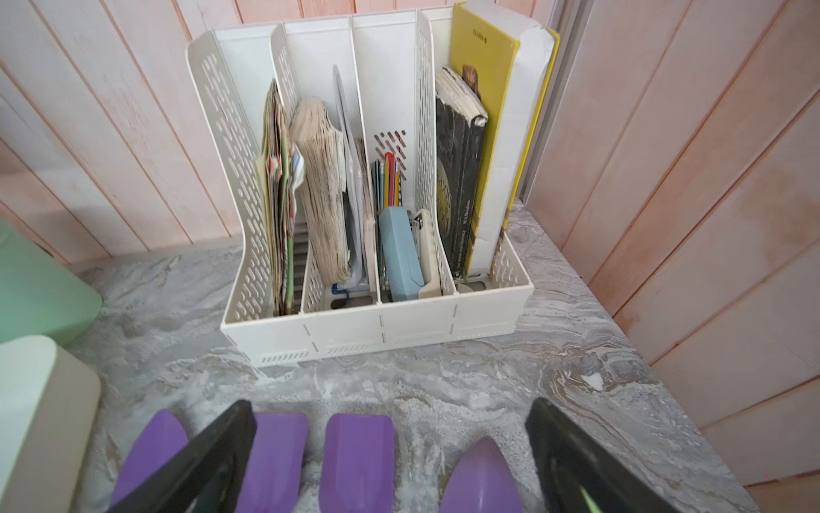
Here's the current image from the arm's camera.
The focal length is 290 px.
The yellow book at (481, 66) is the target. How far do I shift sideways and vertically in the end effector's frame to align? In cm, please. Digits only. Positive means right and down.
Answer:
[+8, -11]
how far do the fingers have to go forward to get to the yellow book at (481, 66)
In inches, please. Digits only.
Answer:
10
